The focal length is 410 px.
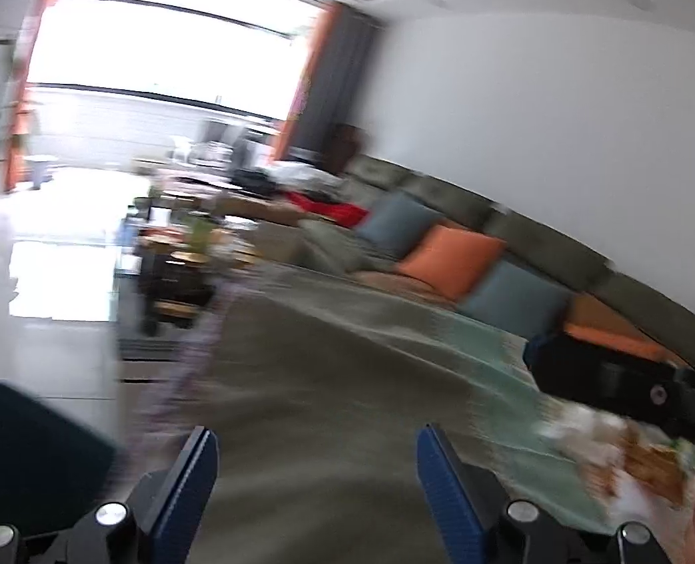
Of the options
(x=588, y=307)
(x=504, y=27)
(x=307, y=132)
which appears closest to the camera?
(x=588, y=307)

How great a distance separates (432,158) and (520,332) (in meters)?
1.66

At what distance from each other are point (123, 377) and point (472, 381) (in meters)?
0.66

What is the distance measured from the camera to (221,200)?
67.10 inches

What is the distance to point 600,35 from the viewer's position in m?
1.73

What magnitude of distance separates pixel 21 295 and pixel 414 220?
2.05m

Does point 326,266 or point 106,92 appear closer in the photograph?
point 326,266

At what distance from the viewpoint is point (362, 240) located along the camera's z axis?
2.29 metres

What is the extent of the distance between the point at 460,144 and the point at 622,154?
45.83 inches

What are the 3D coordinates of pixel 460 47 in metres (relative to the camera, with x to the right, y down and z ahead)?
(0.871, -1.800, 2.677)

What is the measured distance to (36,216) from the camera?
7.369 feet

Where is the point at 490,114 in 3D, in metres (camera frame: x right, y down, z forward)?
(0.938, -1.110, 2.412)

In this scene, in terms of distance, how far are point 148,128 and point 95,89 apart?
0.81 metres

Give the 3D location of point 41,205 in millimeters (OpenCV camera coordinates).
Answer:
(-2303, -661, 2459)

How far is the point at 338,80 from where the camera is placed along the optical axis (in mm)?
3478

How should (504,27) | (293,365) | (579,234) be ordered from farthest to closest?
(504,27)
(579,234)
(293,365)

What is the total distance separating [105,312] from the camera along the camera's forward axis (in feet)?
5.04

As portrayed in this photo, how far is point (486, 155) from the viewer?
7.925 ft

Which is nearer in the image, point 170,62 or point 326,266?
point 326,266

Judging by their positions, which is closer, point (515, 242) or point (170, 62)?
point (515, 242)

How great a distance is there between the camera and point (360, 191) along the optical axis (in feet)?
9.40

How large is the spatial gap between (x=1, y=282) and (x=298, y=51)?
3878 millimetres

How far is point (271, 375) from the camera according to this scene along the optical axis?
24.2 cm
